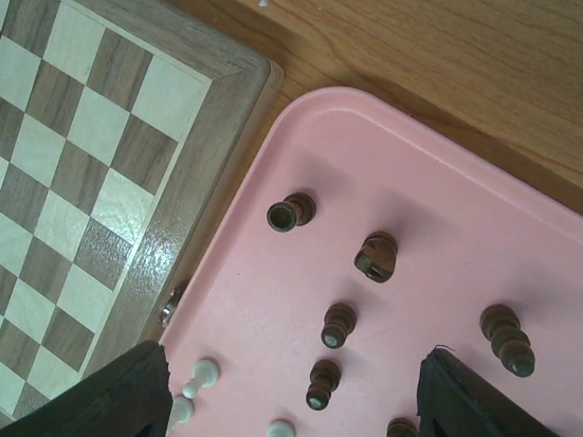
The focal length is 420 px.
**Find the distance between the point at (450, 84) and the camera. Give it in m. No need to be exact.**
~0.19 m

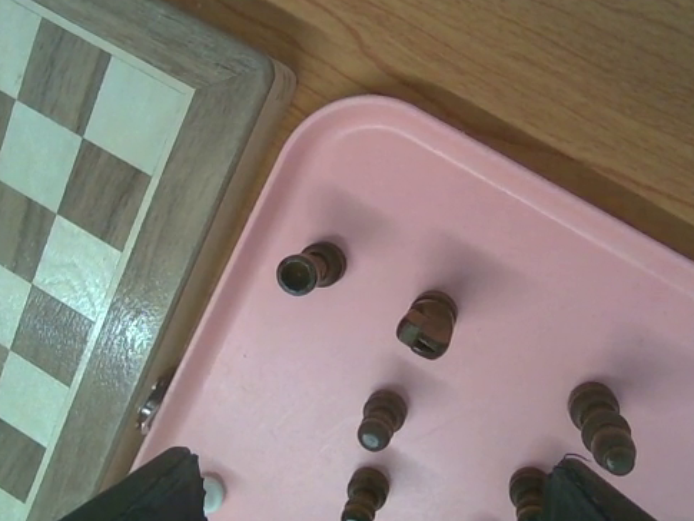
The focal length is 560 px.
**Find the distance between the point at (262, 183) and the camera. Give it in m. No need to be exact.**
~0.21 m

